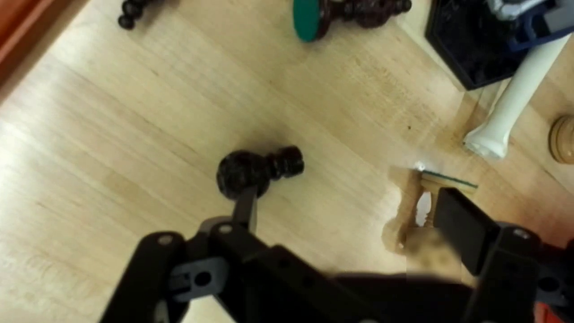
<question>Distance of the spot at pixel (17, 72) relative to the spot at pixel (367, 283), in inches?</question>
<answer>6.8 in or so.</answer>
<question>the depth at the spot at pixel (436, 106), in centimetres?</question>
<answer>It's about 21.2 cm away.</answer>
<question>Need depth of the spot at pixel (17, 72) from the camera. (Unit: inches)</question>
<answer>5.9 in from the camera.</answer>
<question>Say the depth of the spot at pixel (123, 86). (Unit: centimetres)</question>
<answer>It's 16.2 cm away.</answer>
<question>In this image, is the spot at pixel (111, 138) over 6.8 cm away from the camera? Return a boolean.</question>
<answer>True</answer>
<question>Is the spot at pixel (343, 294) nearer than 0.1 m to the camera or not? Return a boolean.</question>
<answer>True</answer>
